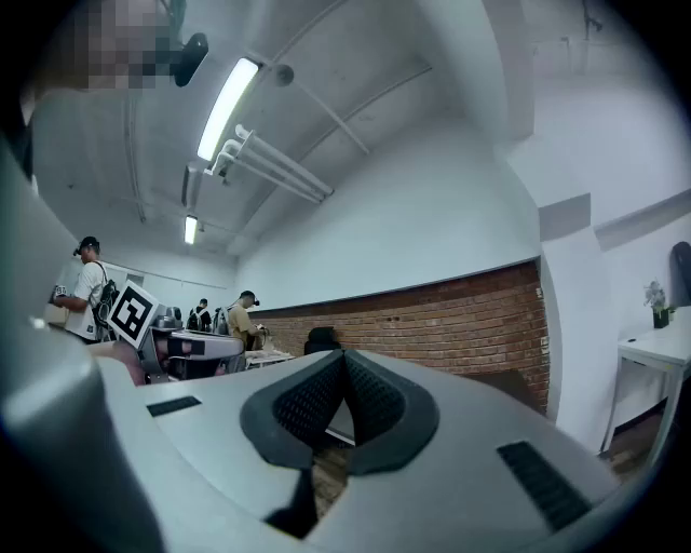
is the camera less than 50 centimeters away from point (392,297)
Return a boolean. false
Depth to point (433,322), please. around 108.0 centimeters
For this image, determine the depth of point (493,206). around 81.7 centimeters
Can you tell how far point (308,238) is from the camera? around 210.5 centimeters
